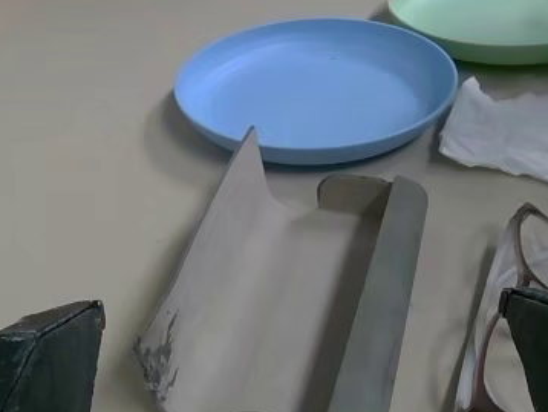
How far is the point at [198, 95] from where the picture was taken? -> ~0.423m
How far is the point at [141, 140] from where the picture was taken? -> ~0.397m
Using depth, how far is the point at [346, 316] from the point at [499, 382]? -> ~0.070m
